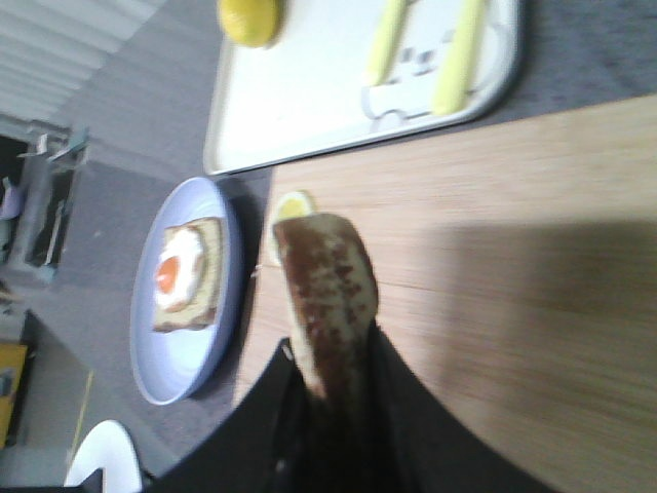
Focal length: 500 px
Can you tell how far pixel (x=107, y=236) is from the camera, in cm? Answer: Its depth is about 83 centimetres.
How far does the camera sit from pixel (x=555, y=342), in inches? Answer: Its depth is about 8 inches.
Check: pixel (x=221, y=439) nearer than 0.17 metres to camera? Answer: Yep.
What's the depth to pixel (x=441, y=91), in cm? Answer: Roughly 30 centimetres.
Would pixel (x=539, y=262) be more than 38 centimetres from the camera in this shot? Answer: Nope.
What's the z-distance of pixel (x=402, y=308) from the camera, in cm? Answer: About 27 centimetres from the camera.
